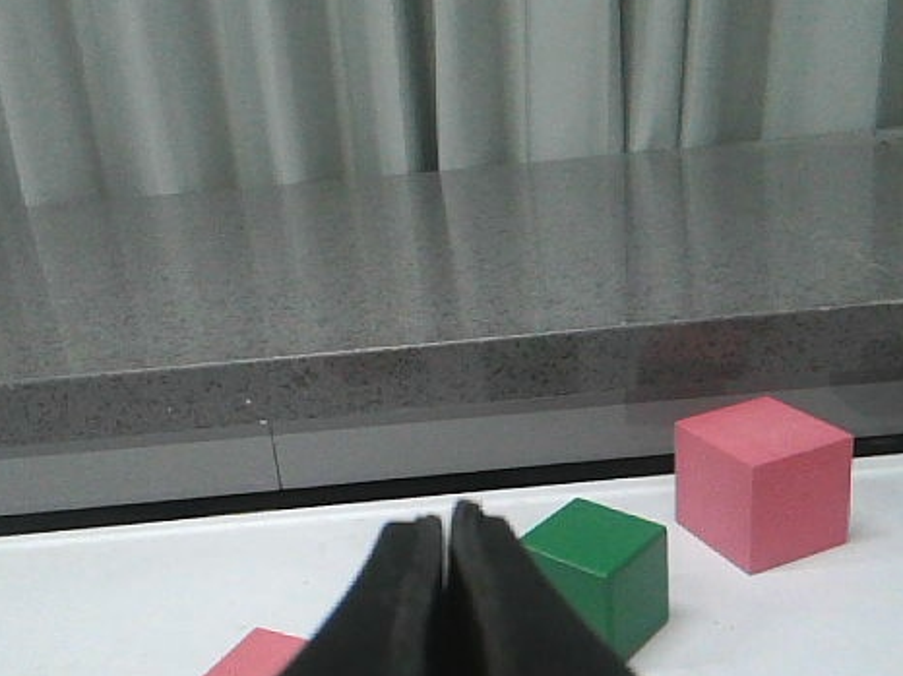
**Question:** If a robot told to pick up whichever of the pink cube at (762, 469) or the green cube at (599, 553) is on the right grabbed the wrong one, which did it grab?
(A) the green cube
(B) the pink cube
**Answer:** A

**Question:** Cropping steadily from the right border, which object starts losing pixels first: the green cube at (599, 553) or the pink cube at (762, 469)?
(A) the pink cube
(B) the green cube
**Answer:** A

